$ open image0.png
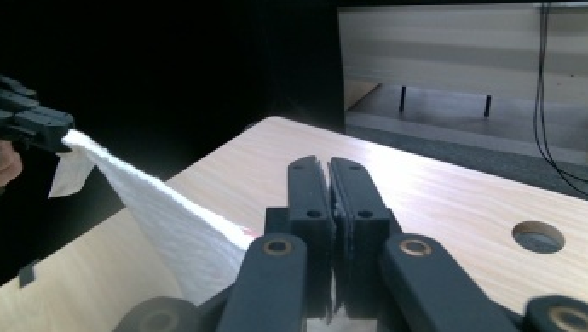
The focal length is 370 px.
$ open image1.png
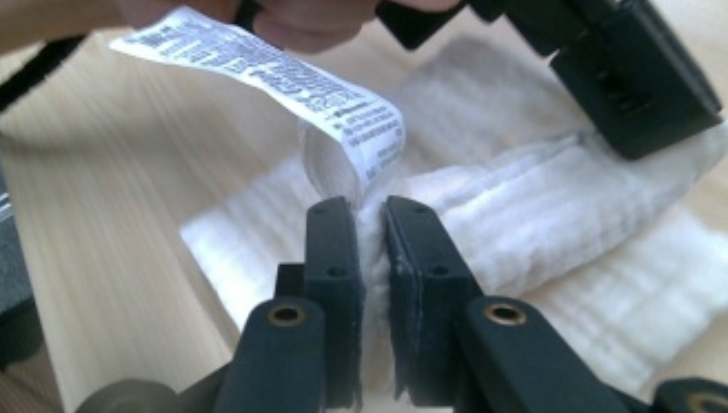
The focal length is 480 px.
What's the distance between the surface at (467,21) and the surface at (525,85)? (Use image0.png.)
0.32m

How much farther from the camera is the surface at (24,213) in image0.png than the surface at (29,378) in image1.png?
0.78m

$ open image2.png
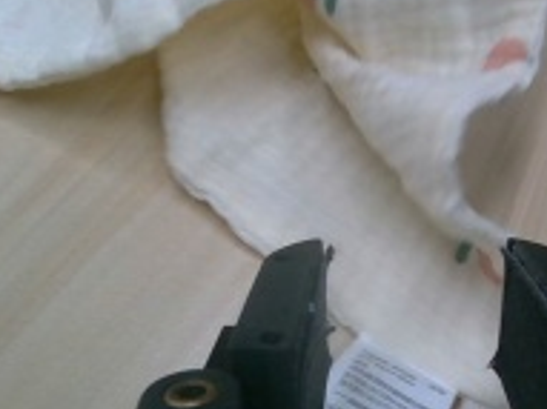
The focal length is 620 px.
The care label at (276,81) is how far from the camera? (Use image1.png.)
0.12m

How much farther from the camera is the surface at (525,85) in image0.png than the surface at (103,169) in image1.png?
1.13m

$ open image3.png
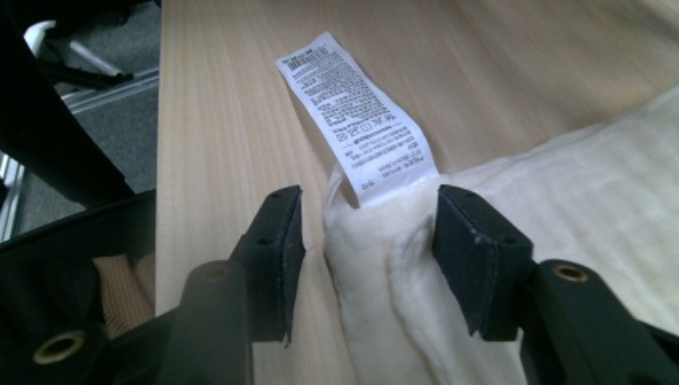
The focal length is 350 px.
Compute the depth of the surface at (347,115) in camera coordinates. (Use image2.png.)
0.21m

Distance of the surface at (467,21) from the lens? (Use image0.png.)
1.37m

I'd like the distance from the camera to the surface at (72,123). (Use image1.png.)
0.25m

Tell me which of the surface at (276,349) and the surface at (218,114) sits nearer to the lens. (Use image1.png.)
the surface at (276,349)

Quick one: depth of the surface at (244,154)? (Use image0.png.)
0.72m

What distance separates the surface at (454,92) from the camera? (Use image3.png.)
0.14m

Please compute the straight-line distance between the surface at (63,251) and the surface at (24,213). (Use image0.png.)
0.59m

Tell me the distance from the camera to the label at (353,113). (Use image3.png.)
0.14m

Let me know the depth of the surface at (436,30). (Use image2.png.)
0.19m

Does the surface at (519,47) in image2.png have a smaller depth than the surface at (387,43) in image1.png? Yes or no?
yes

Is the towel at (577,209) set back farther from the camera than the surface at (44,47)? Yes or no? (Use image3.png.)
no

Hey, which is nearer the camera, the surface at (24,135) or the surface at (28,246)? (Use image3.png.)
the surface at (24,135)

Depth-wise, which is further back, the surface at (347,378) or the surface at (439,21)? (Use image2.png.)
the surface at (439,21)

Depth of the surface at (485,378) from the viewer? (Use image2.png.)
0.16m

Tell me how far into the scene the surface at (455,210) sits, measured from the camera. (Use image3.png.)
0.08m

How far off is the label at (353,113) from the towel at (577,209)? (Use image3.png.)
0.09m

